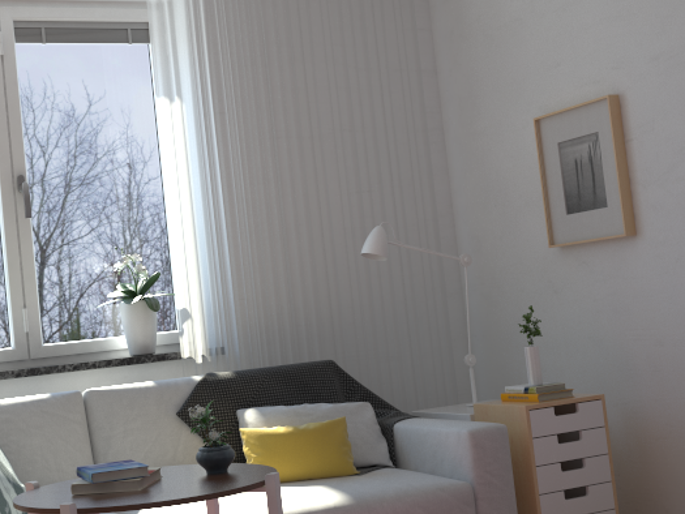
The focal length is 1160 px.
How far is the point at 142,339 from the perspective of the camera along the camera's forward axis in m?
4.61

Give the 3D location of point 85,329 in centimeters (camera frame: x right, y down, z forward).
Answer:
(-106, 30, 471)

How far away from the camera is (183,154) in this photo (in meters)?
4.66

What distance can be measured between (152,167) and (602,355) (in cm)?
199

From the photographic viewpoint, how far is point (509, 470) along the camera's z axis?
3968mm

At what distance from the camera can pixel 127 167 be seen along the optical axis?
192 inches

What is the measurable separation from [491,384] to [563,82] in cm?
137

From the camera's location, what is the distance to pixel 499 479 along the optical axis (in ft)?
12.9

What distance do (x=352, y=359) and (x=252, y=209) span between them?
2.54ft

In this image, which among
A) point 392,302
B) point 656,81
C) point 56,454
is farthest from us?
point 392,302

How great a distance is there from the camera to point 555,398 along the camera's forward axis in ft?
13.7

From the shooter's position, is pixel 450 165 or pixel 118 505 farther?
pixel 450 165

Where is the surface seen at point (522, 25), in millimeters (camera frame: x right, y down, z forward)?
(731, -949, 4838)

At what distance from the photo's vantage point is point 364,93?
5094 millimetres

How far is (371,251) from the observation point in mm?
4499

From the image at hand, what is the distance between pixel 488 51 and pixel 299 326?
143 cm

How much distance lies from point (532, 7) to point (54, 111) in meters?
2.00

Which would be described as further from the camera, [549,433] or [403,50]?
[403,50]

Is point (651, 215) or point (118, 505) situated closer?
point (118, 505)

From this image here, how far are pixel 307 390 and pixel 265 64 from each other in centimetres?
139

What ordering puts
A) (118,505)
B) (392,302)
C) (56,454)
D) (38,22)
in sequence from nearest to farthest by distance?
(118,505), (56,454), (38,22), (392,302)

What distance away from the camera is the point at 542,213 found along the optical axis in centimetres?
482

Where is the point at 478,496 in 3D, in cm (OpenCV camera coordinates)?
(44, 79, 391)
